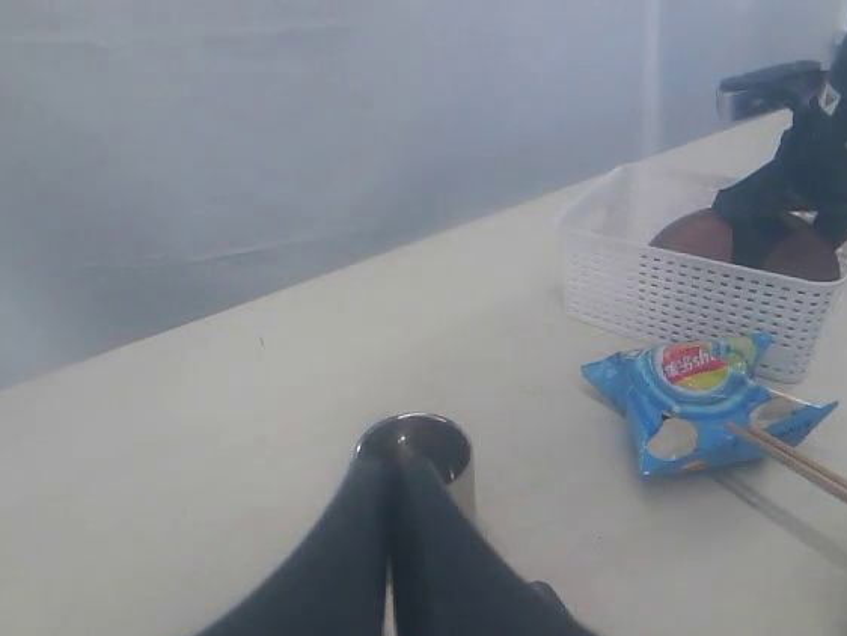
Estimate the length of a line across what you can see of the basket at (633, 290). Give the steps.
Actual size ≈ 23.0 cm
Edges: (559, 217), (831, 307)
Size in pixels = sqrt((831 - 559)^2 + (307 - 217)^2) = 287 px
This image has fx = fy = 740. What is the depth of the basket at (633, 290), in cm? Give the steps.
Distance from the camera = focal length * actual size / size in pixels = 740 * 23.0 / 287 = 59.3 cm
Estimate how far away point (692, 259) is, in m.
0.51
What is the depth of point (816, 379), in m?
0.54
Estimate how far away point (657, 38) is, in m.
1.07
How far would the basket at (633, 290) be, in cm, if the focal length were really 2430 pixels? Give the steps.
Distance from the camera = focal length * actual size / size in pixels = 2430 * 23.0 / 287 = 194.7 cm
